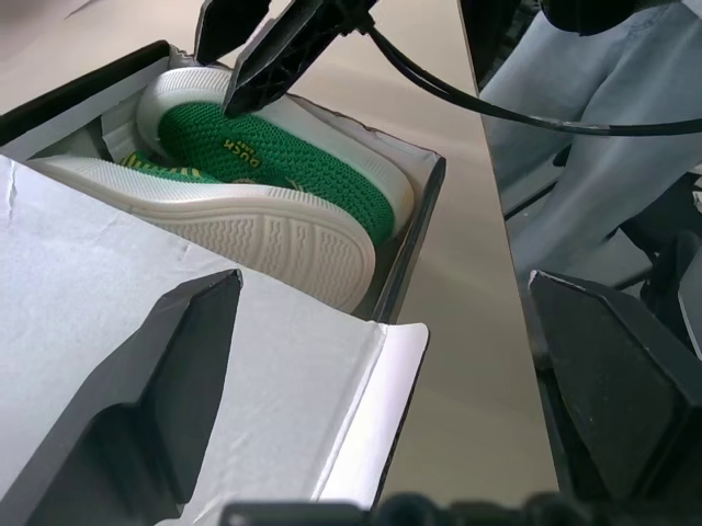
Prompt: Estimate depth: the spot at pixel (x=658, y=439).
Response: 6.3 cm

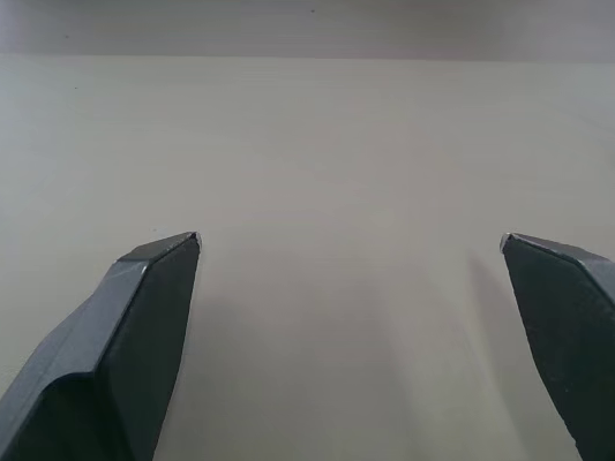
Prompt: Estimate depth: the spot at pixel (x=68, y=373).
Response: 5.9 cm

